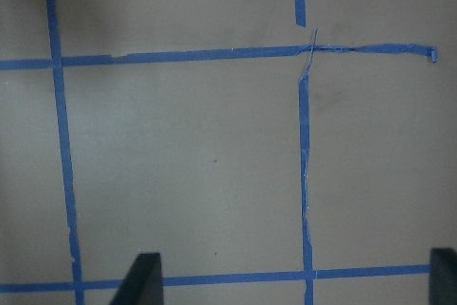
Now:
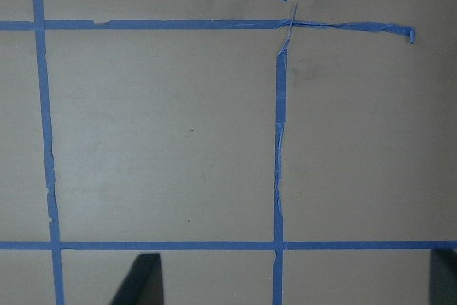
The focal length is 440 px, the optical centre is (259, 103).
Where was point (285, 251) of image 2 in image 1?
[315, 280]
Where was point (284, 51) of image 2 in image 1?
[306, 77]
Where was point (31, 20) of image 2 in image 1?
[49, 57]
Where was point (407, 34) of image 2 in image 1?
[428, 54]
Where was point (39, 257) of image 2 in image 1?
[62, 298]
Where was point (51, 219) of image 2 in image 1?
[73, 259]
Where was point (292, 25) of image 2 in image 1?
[313, 50]
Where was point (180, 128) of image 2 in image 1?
[203, 159]
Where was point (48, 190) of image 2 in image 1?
[70, 229]
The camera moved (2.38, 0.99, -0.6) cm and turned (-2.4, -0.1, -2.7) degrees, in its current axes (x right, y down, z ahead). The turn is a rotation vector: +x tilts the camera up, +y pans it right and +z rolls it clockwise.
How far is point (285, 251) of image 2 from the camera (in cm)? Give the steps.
Same point in image 1: (315, 280)
Lens distortion: small
Without the rotation = (315, 280) rotated by (2.4, 0.1, 2.7) degrees = (307, 261)
Disparity in x = 307 - 285 = 22 px
Pixels from centre = 307 - 259 = 48 px
Depth = (focal length * move right - pixels from centre * move ahead) / disparity = (440 * 2.38 - 48 * (-0.6)) / 22 = (1047.2 - (-28.8)) / 22 = 1076 / 22 = 48.9 cm
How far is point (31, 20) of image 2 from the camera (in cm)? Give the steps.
Same point in image 1: (49, 57)
Lens distortion: small
Without the rotation = (49, 57) rotated by (2.4, 0.1, 2.7) degrees = (52, 28)
Disparity in x = 52 - 31 = 21 px
Pixels from centre = 52 - 259 = -207 px
Depth = (focal length * move right - pixels from centre * move ahead) / disparity = (440 * 2.38 - (-207) * (-0.6)) / 21 = (1047.2 - 124.2) / 21 = 923 / 21 = 44.0 cm
